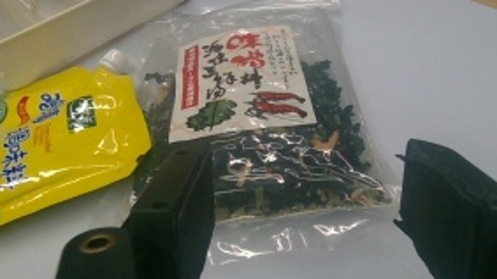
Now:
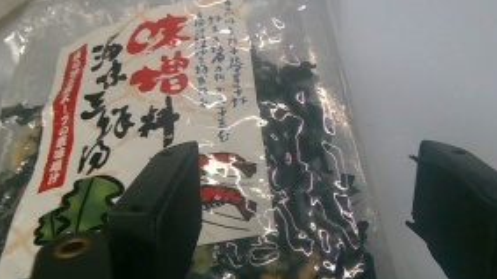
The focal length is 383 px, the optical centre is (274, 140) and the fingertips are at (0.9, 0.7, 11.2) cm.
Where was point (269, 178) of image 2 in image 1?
[312, 104]
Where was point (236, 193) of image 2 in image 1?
[296, 108]
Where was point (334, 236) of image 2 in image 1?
[345, 128]
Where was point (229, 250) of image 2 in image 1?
[294, 129]
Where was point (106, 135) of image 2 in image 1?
[221, 83]
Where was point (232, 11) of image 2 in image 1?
[285, 34]
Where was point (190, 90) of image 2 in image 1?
[266, 66]
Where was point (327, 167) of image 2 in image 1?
[340, 104]
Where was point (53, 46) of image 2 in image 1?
[173, 45]
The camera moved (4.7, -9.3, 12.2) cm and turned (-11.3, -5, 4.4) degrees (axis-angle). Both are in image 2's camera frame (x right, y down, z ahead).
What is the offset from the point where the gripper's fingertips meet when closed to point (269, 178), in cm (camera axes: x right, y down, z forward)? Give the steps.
Match in image 1: (312, 104)
Lens distortion: small
Without the rotation = (312, 104) rotated by (11.3, 5, -4.4) degrees = (342, 20)
Parallax in y = 20 - 178 = -158 px
Pixels from centre = 20 - 140 = -120 px
Depth = (focal length · move down - pixels from centre · move ahead) / parallax = (383 · (-9.3) - (-120) · 12.2) / (-158) = (-3561.9 - (-1464)) / (-158) = -2097.9 / (-158) = 13.3 cm
Right of the camera = (x - centre x) · depth / focal length = (269 - 274) · 13.3 / 383 = -0.2 cm
Down from the camera = (y - centre y) · depth / focal length = (178 - 140) · 13.3 / 383 = 1.3 cm
From the fingertips = (right, down, depth) - fingertips = (-0.2, 1.3, 13.3) - (0.9, 0.7, 11.2) = (-1.1, 0.6, 2.1) cm
Between the fingers? no
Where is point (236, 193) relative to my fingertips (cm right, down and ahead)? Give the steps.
Match in image 1: (296, 108)
Lens distortion: small
Without the rotation = (296, 108) rotated by (11.3, 5, -4.4) degrees = (326, 26)
Parallax in y = 26 - 193 = -167 px
Pixels from centre = 26 - 140 = -114 px
Depth = (focal length · move down - pixels from centre · move ahead) / parallax = (383 · (-9.3) - (-114) · 12.2) / (-167) = (-3561.9 - (-1390.8)) / (-167) = -2171.1 / (-167) = 13.0 cm
Right of the camera = (x - centre x) · depth / focal length = (236 - 274) · 13.0 / 383 = -1.3 cm
Down from the camera = (y - centre y) · depth / focal length = (193 - 140) · 13.0 / 383 = 1.8 cm
From the fingertips = (right, down, depth) - fingertips = (-1.3, 1.8, 13.0) - (0.9, 0.7, 11.2) = (-2.2, 1.1, 1.8) cm
Between the fingers? maybe
